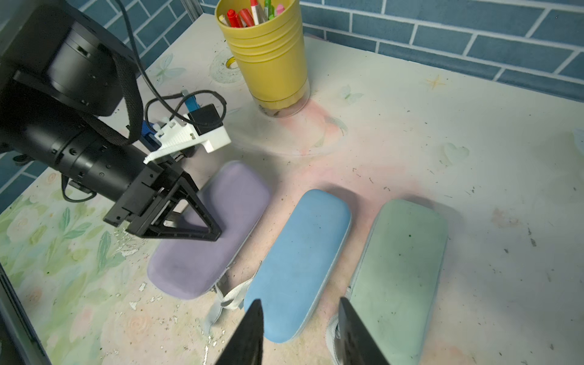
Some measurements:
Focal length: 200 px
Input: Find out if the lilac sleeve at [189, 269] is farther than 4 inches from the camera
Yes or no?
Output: Yes
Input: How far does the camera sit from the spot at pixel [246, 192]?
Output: About 10.9 inches
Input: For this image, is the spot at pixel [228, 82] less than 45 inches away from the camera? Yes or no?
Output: Yes
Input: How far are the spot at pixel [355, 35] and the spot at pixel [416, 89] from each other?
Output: About 7.2 inches
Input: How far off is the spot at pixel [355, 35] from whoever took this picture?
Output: About 17.5 inches
